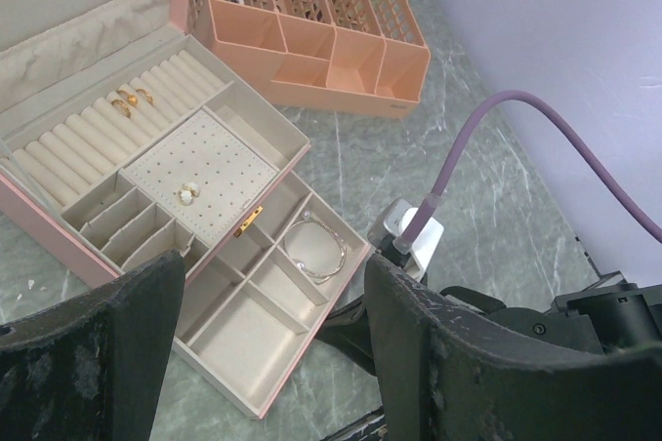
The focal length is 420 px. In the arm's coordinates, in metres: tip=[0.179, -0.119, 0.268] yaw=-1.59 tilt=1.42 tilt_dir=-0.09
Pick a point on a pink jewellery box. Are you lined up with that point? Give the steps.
Pink jewellery box: pixel (138, 153)
Going straight down, the gripper lands at: (149, 366)
Error right in the image ≈ -0.048 m
Error up in the image ≈ 0.153 m
Image right, in the arm's axes = (cos(yaw), sin(yaw)) = (cos(-1.59), sin(-1.59)) = (-0.019, -1.000)
Image up, in the arm's axes = (-sin(yaw), cos(yaw)) = (1.000, -0.019)
Move = error right × image right + error up × image up = -0.048 × (-0.019, -1.000) + 0.153 × (1.000, -0.019) = (0.154, 0.045) m
New position = tip + move = (0.179, -0.119) + (0.154, 0.045) = (0.333, -0.074) m
Distance to move = √(0.154² + 0.045²) = 0.160 m
Lined up (within 0.02 m)? 0.160 ≥ 0.02, so no
